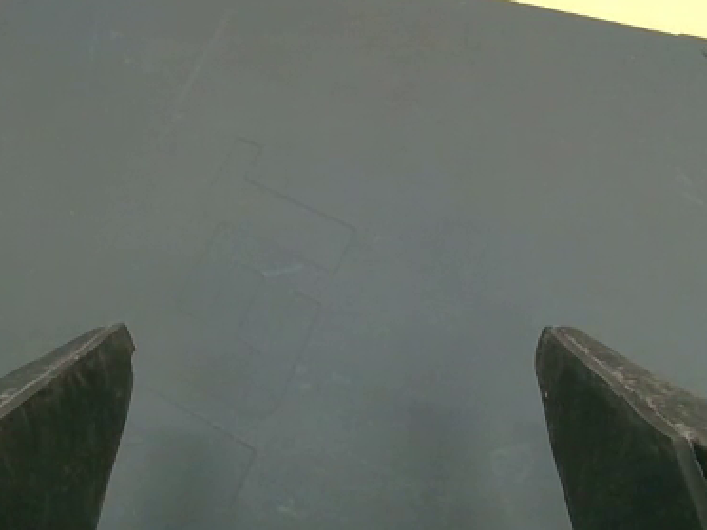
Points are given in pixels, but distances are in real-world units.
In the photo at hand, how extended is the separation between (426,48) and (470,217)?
74 millimetres

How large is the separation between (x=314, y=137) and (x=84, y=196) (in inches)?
2.89

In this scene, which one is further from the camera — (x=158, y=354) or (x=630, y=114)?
(x=630, y=114)

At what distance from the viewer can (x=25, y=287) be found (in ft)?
0.697

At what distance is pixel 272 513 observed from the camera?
0.173 meters

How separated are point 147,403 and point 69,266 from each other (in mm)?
52

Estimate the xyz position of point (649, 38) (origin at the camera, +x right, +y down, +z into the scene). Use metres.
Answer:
(0.102, -0.078, 0.253)

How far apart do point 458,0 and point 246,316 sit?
14.5 cm

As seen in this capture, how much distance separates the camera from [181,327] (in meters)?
0.202

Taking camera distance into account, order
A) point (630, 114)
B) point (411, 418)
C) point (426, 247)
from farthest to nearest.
1. point (630, 114)
2. point (426, 247)
3. point (411, 418)

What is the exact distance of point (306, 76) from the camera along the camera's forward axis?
25.2 centimetres

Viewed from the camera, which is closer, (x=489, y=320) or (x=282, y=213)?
(x=489, y=320)

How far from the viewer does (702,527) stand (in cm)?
8.1

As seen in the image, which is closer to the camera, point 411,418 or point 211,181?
point 411,418

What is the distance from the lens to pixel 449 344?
0.638 feet

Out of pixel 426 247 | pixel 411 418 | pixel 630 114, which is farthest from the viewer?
pixel 630 114

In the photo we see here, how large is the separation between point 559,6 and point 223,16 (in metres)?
0.152

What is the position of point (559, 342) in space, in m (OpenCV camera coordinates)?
(0.038, 0.015, 0.138)

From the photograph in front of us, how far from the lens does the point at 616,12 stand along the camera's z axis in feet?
1.061

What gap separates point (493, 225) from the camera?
0.704 ft

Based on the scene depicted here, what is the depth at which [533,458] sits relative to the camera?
17.7 cm

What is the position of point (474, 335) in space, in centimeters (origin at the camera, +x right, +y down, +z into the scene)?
(3.2, 1.8, 19.5)

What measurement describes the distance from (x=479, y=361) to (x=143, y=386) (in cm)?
8.7
